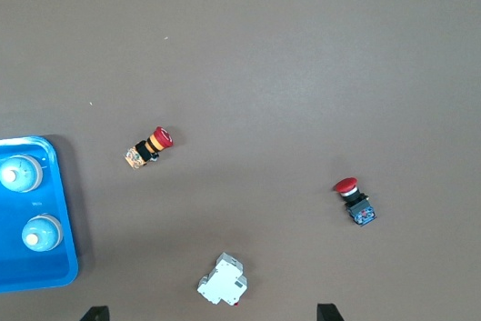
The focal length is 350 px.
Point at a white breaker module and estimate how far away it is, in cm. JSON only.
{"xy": [224, 280], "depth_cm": 59.9}
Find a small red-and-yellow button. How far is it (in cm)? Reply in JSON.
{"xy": [150, 146], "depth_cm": 57.3}
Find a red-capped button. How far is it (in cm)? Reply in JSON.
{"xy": [355, 201], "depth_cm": 58.3}
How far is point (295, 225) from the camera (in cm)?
61.7
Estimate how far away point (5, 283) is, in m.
0.620
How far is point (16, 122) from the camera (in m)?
0.598
